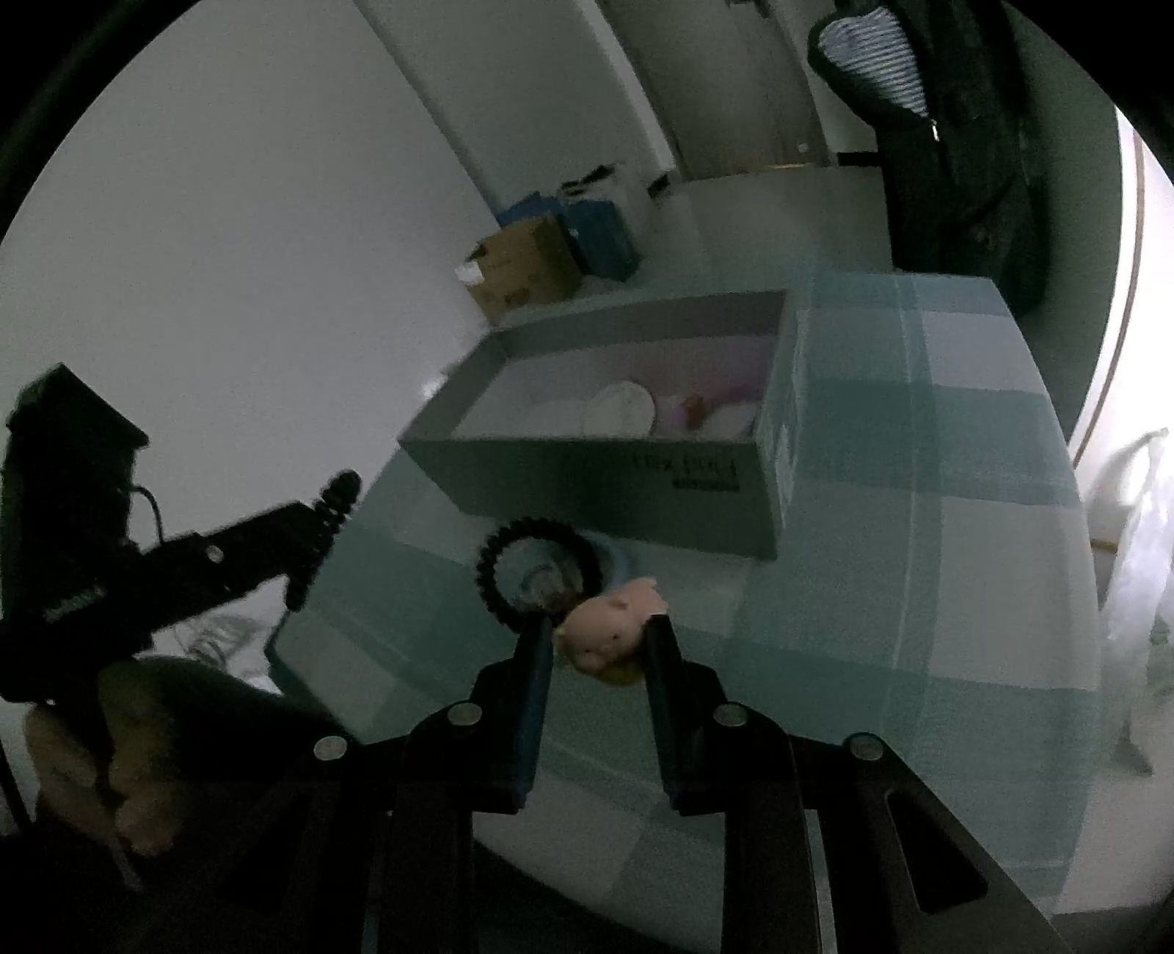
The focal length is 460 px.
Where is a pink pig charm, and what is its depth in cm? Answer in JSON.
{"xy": [601, 630], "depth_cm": 11.1}
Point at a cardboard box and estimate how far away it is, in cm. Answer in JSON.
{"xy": [519, 266], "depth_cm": 96.9}
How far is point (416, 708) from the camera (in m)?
0.175
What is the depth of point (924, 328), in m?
0.188
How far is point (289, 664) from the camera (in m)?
0.230
